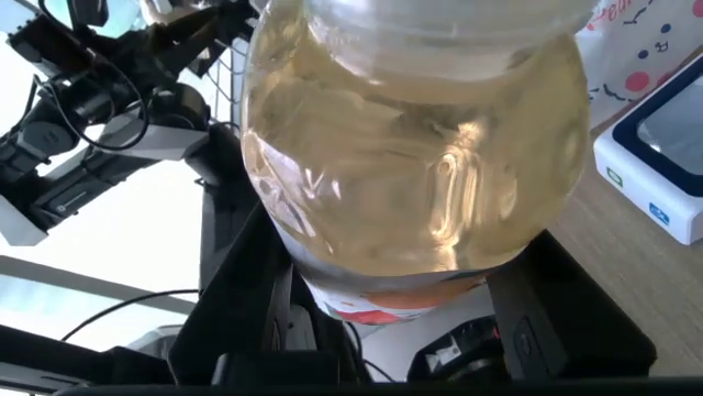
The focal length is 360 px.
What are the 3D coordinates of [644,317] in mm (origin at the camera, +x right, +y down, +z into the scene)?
(225, 93, 275)

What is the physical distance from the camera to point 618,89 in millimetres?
303

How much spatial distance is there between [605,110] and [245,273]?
348 millimetres

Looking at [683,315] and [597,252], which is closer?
[683,315]

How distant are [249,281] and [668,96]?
34.2 centimetres

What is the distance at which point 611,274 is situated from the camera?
302mm

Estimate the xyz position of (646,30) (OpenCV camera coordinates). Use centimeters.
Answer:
(23.1, -13.1, 28.0)

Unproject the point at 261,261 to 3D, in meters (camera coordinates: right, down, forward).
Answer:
(-0.022, 0.015, 0.085)

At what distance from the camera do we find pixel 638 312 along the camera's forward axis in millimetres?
278

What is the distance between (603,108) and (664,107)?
43 millimetres

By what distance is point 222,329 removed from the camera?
71mm

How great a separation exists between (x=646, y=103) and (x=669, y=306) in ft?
0.513

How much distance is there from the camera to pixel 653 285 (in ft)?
0.921

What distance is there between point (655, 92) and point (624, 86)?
0.029 meters

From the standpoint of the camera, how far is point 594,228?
0.325m

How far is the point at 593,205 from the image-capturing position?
0.334 meters

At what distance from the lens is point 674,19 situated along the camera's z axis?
287 millimetres

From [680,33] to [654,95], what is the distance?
6.5 cm

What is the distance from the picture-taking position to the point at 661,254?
28.6cm
